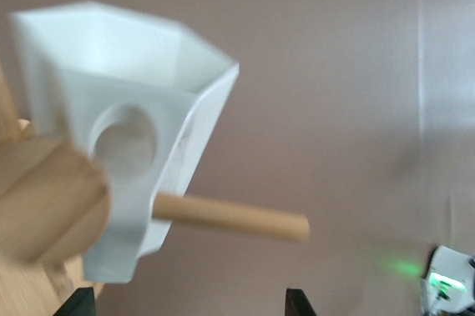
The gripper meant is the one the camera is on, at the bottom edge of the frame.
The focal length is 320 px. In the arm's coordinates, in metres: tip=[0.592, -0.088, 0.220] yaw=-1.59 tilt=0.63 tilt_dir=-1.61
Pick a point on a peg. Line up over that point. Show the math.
Peg: pixel (232, 218)
Where the gripper would land: (75, 228)
Error right in the image ~ -0.011 m (measured in the arm's xy plane; from this camera angle, the point appears right of the landing spot)
Error up in the image ~ 0.055 m
Image right, in the arm's axes = (cos(yaw), sin(yaw)) = (cos(-1.59), sin(-1.59)) = (-0.019, -1.000)
Image up, in the arm's axes = (-sin(yaw), cos(yaw)) = (1.000, -0.019)
Move = error right * image right + error up * image up = -0.011 * (-0.019, -1.000) + 0.055 * (1.000, -0.019) = (0.055, 0.010) m
Target = tip + move = (0.592, -0.088) + (0.055, 0.010) = (0.647, -0.078) m
Length of the move = sqrt(0.055**2 + 0.010**2) = 0.056 m
Already lined up (within 0.02 m)? 0.056 >= 0.02, so no
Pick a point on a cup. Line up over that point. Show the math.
Cup: pixel (138, 107)
Where the gripper would land: (75, 228)
Error right in the image ~ -0.036 m (measured in the arm's xy plane; from this camera angle, the point appears right of the landing spot)
Error up in the image ~ 0.093 m
Image right, in the arm's axes = (cos(yaw), sin(yaw)) = (cos(-1.59), sin(-1.59)) = (-0.019, -1.000)
Image up, in the arm's axes = (-sin(yaw), cos(yaw)) = (1.000, -0.019)
Move = error right * image right + error up * image up = -0.036 * (-0.019, -1.000) + 0.093 * (1.000, -0.019) = (0.094, 0.034) m
Target = tip + move = (0.592, -0.088) + (0.094, 0.034) = (0.686, -0.054) m
Length of the move = sqrt(0.094**2 + 0.034**2) = 0.100 m
Already lined up (within 0.02 m)? 0.100 >= 0.02, so no
